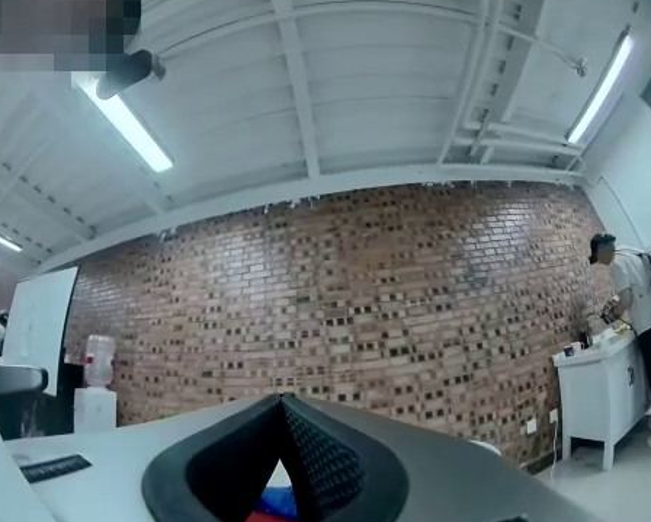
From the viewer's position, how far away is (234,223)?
203.6 centimetres

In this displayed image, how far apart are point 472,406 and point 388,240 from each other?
1.418 metres

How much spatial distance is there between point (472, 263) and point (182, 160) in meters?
2.927

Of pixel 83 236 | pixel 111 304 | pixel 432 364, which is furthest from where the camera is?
pixel 83 236

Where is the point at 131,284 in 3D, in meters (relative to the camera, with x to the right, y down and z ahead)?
(-2.071, 0.214, 1.789)

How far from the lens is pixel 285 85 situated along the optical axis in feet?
5.116

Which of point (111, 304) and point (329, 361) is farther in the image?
point (111, 304)

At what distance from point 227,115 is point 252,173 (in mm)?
729

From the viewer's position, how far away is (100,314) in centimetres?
163.1

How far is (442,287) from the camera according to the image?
1.661 meters

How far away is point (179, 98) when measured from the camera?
136.9 cm

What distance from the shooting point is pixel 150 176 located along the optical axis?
6.380ft

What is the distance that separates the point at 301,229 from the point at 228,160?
112.3cm

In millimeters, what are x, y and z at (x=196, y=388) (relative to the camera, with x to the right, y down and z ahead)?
(-979, 1002, 1347)

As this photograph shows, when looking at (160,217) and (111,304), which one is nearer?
(111,304)

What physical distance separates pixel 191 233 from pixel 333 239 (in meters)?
1.474

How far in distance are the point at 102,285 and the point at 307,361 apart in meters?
2.603

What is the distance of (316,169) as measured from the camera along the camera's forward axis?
2.184 metres

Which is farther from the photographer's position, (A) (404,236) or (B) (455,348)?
(A) (404,236)

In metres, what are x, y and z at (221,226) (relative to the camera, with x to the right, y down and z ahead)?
(-1.029, -0.368, 2.032)

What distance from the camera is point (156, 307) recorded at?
1.662m

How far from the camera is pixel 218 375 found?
1400 millimetres

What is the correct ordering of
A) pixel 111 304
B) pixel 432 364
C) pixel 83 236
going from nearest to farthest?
1. pixel 432 364
2. pixel 111 304
3. pixel 83 236
